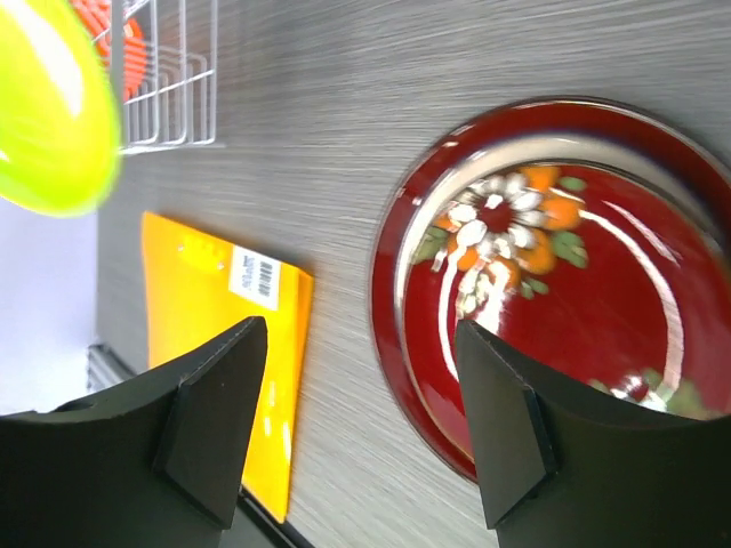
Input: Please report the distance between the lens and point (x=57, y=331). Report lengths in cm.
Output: 74.9 cm
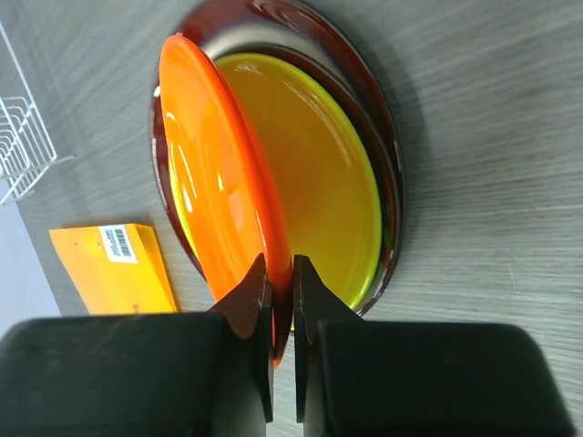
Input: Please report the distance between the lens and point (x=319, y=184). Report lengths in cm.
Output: 17.1 cm
